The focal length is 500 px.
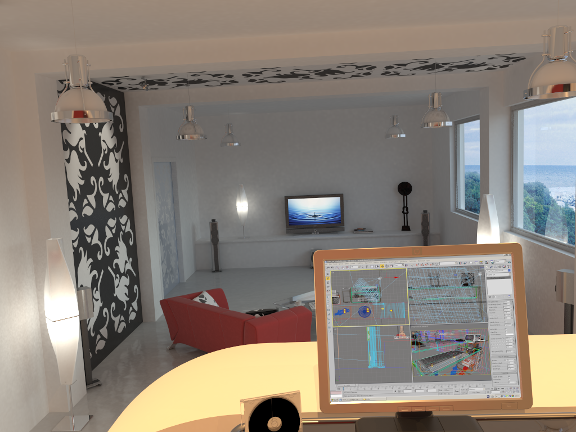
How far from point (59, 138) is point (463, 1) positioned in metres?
3.93

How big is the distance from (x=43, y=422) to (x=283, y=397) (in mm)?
4652

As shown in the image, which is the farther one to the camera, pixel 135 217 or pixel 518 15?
pixel 135 217

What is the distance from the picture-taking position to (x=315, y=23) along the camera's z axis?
4.14m

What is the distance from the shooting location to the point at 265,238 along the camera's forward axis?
11.4 metres

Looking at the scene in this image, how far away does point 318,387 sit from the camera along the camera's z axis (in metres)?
1.42

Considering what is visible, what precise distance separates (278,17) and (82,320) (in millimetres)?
3766

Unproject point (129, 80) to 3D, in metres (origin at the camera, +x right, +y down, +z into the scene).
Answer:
(-2.04, -1.74, 6.40)

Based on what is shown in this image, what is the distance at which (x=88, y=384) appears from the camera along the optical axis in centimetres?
549

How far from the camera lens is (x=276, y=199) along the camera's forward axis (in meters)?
11.8

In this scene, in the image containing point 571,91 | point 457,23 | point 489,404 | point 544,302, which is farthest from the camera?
point 544,302

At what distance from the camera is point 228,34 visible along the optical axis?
4329 millimetres

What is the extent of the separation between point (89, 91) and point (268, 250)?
8319mm

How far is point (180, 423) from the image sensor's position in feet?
4.29

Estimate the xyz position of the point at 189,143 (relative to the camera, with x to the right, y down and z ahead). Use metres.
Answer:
(-2.22, -1.65, 11.28)

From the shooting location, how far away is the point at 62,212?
502cm

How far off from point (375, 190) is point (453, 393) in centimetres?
1074

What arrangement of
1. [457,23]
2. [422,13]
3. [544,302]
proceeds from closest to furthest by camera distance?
1. [422,13]
2. [457,23]
3. [544,302]

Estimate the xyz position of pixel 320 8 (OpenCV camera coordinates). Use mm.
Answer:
(245, -1548, 3714)

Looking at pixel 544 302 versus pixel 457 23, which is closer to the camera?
pixel 457 23

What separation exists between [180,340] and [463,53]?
459 centimetres

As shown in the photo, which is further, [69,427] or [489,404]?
[69,427]

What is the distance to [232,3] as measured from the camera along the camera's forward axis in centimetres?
350
